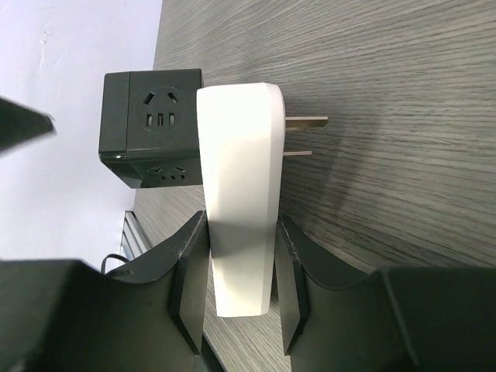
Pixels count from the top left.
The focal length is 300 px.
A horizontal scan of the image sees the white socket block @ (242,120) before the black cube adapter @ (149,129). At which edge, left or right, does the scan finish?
left
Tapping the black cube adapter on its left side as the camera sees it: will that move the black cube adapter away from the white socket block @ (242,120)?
no
